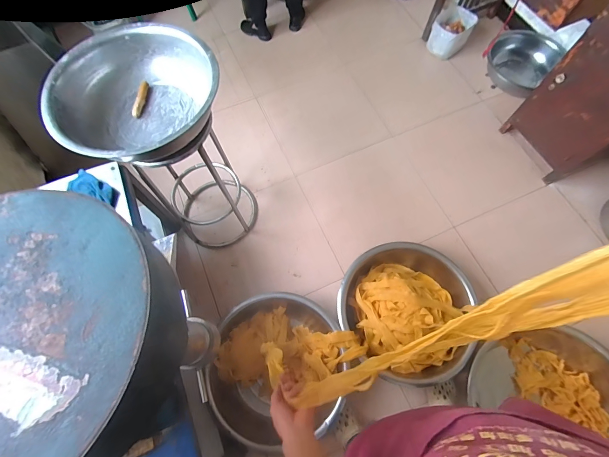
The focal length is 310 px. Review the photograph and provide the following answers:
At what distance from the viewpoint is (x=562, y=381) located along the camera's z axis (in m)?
1.224

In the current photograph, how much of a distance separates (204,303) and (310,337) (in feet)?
1.605

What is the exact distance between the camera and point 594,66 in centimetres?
120.5

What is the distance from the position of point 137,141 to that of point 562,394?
1.748 m

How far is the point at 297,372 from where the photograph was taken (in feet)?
4.005

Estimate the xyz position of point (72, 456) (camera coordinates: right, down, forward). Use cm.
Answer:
(-15.6, 15.3, 20.9)

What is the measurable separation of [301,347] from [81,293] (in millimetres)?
1129

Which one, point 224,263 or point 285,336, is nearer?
point 285,336

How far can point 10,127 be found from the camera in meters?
1.347

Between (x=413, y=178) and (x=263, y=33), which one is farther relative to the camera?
(x=263, y=33)

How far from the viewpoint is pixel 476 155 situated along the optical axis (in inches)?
66.17

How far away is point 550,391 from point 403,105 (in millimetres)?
1528

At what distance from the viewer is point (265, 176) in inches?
64.40

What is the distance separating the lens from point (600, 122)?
1268 mm

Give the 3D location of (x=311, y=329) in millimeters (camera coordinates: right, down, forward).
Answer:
(29, 439, 1344)

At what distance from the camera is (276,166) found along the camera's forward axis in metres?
1.655

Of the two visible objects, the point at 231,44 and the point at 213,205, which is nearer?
the point at 213,205

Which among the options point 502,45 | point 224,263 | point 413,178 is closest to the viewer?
point 224,263

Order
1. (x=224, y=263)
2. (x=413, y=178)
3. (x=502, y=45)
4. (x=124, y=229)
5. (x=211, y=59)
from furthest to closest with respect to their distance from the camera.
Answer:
(x=502, y=45), (x=413, y=178), (x=224, y=263), (x=211, y=59), (x=124, y=229)

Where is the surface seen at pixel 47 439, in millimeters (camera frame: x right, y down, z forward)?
(-178, 146, 215)

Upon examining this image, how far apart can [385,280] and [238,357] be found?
2.178 feet

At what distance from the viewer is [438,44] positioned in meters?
1.943

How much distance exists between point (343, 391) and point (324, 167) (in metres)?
1.255
